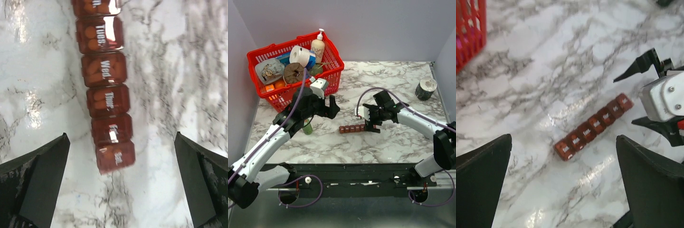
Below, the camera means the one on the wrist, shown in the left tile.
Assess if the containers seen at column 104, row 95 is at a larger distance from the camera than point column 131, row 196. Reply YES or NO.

NO

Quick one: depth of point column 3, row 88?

Around 18.1 cm

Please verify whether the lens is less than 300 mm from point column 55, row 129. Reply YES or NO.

YES

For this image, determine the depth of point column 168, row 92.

Around 20.3 cm

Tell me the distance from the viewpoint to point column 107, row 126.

Around 17.8 cm

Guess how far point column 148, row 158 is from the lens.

Around 22.2 cm

